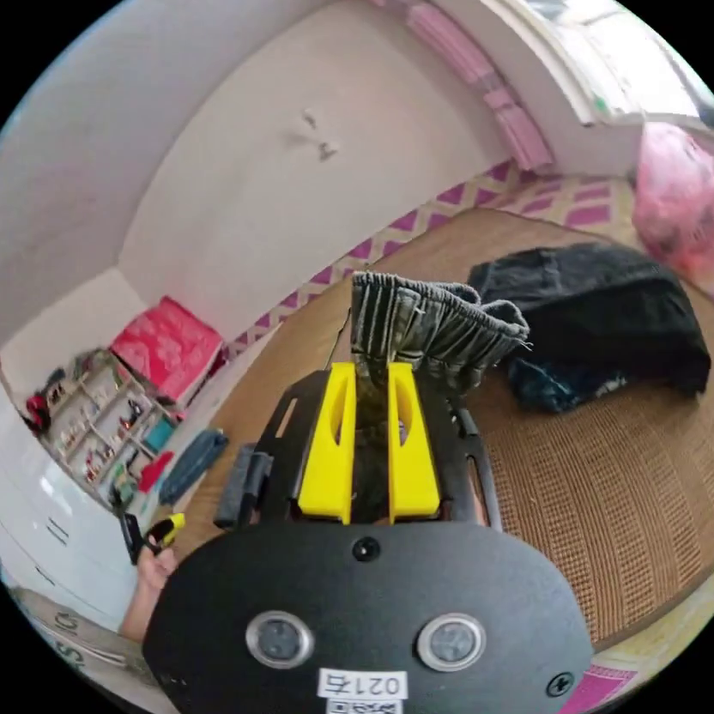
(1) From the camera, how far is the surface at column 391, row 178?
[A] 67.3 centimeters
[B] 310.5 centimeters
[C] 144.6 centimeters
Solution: [C]
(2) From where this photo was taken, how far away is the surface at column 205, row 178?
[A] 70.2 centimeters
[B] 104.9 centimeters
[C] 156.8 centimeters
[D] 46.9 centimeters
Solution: [C]
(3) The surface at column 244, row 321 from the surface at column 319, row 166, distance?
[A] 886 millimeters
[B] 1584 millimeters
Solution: [B]
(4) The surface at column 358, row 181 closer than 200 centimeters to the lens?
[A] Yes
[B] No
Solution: [A]
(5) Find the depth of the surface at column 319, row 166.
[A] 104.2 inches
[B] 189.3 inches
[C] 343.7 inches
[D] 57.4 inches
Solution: [D]
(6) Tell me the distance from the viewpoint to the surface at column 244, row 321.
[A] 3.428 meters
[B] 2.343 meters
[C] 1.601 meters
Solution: [B]
